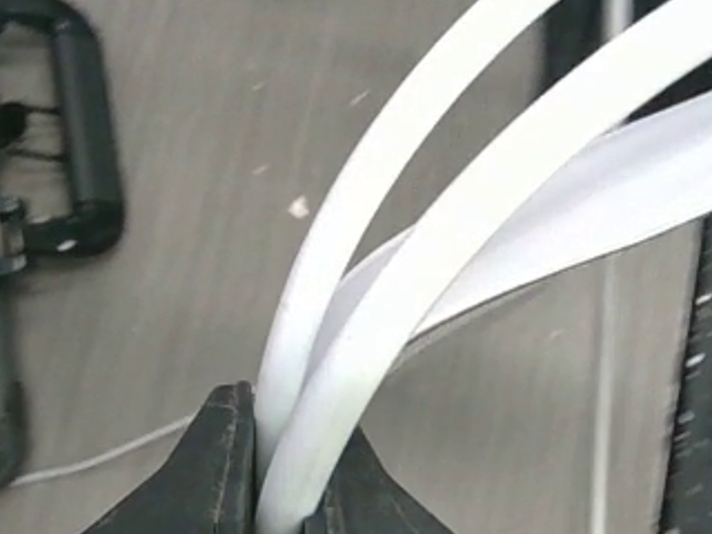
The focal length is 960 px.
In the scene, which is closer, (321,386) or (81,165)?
(321,386)

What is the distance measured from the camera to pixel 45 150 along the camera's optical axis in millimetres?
458

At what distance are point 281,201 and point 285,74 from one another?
0.068 meters

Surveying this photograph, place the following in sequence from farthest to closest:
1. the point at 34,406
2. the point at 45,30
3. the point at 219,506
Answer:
the point at 45,30 → the point at 34,406 → the point at 219,506

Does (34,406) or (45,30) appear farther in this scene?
(45,30)

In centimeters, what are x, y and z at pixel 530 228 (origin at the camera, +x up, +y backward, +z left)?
(0.4, -10.7, -1.9)

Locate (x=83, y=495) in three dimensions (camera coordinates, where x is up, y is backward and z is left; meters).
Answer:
(-0.103, -0.424, 0.123)

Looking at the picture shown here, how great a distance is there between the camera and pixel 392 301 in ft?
0.324

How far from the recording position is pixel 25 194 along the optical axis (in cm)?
45.3

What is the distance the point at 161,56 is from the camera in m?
0.487

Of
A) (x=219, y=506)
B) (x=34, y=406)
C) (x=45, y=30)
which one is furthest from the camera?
(x=45, y=30)

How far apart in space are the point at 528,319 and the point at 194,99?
0.197 m

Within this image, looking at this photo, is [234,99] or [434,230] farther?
[234,99]

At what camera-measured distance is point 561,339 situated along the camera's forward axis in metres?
0.460

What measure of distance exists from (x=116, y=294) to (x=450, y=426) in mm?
168

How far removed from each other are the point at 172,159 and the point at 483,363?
0.181 m

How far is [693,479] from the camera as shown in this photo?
0.445 meters

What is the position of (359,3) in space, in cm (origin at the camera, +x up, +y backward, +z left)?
(13.6, -50.4, -0.1)

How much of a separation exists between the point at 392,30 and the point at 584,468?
0.777 feet

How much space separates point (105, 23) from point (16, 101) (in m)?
0.078

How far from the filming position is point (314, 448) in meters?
0.098

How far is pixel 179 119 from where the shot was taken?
1.570ft

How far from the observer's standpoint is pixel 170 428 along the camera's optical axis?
0.427 meters
